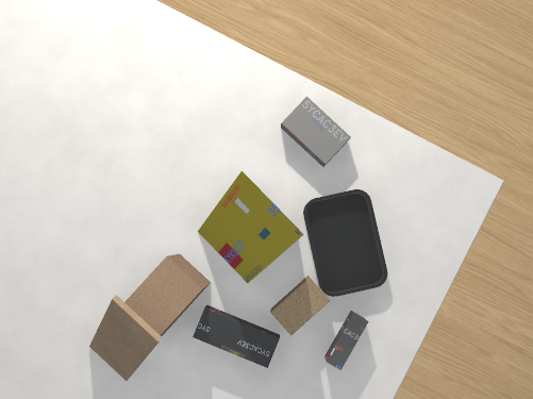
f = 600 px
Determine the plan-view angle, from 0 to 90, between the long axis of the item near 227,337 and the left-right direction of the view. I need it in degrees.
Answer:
22°
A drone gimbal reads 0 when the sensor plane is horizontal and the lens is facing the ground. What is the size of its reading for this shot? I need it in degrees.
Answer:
3°
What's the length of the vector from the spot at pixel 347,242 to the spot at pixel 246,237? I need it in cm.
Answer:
15.7 cm
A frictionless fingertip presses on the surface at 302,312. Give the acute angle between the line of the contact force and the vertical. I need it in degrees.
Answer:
0°
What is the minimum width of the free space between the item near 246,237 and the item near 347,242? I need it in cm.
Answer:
1.4 cm
